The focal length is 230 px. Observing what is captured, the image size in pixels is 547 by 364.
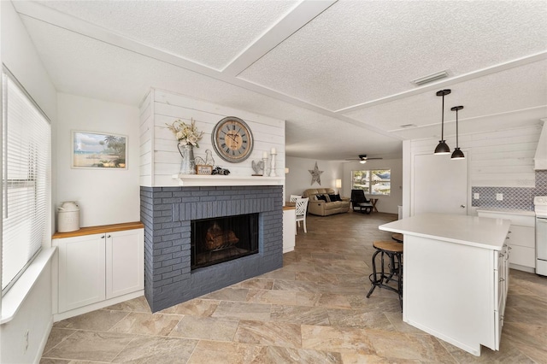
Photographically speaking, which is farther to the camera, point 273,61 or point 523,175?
point 523,175

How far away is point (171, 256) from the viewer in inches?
98.3

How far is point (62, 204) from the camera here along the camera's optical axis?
251 centimetres

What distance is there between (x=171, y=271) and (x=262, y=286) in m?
1.14

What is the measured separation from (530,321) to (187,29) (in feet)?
13.0

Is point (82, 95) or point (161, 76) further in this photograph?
point (82, 95)

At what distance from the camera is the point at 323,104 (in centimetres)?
286

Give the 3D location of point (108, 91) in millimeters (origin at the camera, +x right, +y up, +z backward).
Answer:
(-1784, 978, -2479)

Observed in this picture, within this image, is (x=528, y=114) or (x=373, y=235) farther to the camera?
(x=373, y=235)

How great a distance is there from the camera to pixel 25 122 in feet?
5.28

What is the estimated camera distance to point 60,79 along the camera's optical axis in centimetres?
219

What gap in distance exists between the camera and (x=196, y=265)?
2.80m

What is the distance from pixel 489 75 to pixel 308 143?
12.9 ft

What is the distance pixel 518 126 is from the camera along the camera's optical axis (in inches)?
150

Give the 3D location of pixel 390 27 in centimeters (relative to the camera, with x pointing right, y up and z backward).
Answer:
(72, 95, -141)

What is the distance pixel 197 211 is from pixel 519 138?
5.30 meters

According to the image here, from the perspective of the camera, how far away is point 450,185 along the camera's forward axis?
4551mm

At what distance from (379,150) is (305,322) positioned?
6195 mm

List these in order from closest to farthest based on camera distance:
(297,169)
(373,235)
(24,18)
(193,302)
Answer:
(24,18), (193,302), (373,235), (297,169)

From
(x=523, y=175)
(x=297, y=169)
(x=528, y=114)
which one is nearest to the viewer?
(x=528, y=114)

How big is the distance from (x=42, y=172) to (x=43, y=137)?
315mm

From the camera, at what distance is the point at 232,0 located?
121 cm

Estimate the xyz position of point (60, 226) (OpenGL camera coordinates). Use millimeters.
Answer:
(-2212, -465, -2371)
